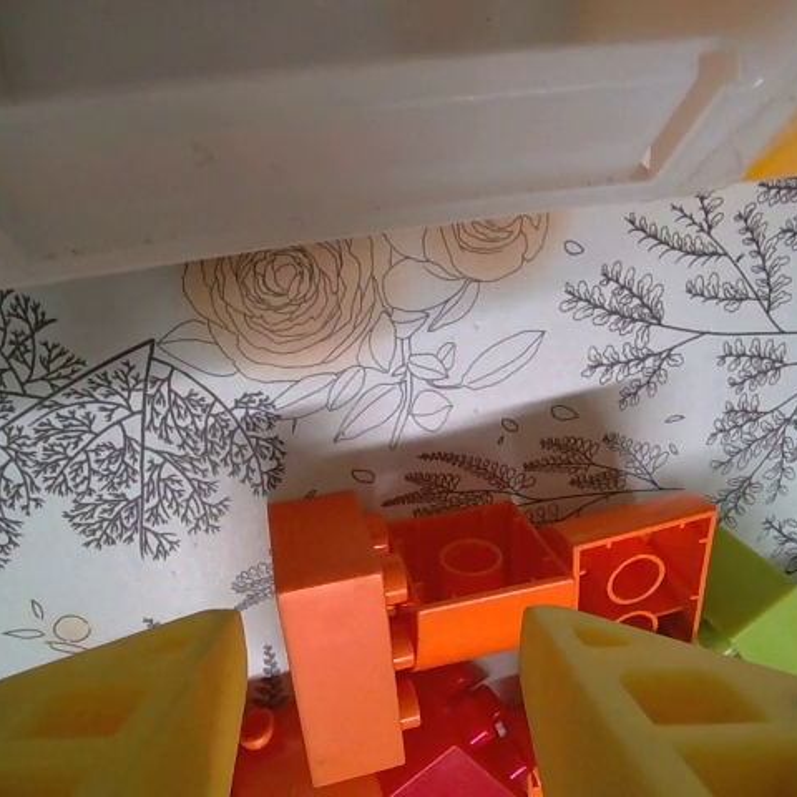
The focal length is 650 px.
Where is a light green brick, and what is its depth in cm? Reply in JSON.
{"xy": [756, 606], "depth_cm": 13.9}
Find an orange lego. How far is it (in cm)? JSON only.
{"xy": [638, 560], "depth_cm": 13.4}
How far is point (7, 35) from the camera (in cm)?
9.9
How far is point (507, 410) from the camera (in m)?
0.144
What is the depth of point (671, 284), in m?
0.142
